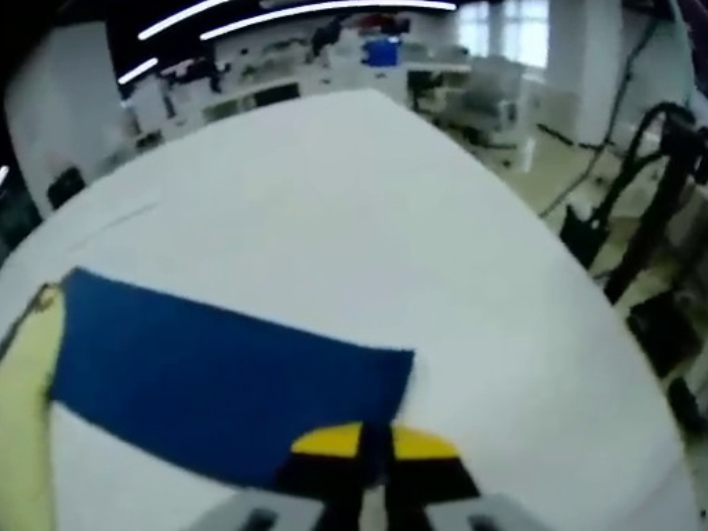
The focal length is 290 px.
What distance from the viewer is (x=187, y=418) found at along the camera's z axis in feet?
0.376

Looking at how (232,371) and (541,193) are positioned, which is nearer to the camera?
(232,371)

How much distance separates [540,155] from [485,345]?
2.858m

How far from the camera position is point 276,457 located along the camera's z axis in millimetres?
101

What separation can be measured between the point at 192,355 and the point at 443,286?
0.519ft

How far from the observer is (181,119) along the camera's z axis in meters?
1.838

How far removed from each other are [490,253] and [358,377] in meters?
0.131

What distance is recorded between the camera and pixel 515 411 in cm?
10.5

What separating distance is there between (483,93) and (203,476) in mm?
2394

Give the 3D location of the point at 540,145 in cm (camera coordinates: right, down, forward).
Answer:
(188.6, -128.8, 235.0)

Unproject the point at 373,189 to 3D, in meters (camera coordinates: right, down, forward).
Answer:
(0.019, -0.075, 0.280)

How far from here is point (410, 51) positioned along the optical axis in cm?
274.6

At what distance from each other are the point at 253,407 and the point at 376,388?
59 mm

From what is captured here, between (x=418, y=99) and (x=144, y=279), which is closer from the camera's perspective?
(x=144, y=279)

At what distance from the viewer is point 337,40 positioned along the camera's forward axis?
165.8 centimetres

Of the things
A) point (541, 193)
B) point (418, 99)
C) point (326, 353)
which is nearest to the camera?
point (326, 353)

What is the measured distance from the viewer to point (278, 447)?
104mm

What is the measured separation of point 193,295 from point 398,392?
171mm

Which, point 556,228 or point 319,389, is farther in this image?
point 556,228

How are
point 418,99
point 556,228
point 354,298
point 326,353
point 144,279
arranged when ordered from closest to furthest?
point 326,353, point 354,298, point 144,279, point 556,228, point 418,99

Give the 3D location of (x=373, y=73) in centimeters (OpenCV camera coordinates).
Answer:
(12.7, -148.0, 186.5)

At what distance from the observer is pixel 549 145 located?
2.366 m

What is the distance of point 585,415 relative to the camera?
0.296ft
